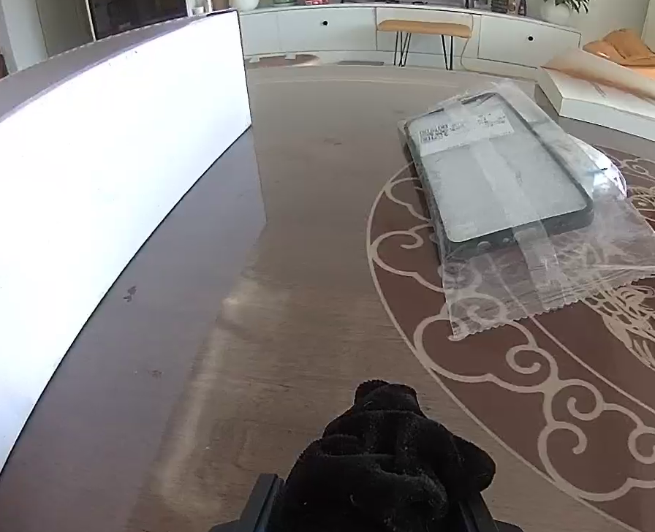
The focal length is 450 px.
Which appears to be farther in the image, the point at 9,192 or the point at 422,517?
the point at 9,192

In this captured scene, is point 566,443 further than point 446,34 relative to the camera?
No

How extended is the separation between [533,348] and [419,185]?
132 millimetres

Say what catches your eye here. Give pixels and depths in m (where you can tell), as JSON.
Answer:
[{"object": "clear bag", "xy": [507, 196]}, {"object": "table", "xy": [240, 335], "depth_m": 0.174}]

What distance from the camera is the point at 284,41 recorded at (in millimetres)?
2643

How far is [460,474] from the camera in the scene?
0.089 metres

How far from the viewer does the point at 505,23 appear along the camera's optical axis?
7.381 feet

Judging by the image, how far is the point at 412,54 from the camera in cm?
247.2

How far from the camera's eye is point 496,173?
217 millimetres

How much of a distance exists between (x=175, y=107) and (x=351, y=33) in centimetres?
265.6

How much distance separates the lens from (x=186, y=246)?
22.8cm

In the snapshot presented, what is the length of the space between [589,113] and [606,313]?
297mm

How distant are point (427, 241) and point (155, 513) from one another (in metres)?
0.166

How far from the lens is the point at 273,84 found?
47.0 cm

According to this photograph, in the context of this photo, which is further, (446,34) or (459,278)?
(446,34)

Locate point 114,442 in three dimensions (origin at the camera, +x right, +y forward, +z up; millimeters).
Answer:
(-77, 138, -58)

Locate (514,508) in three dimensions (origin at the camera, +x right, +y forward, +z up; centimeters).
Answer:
(5.5, 11.0, -6.9)

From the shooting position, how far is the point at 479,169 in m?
0.227
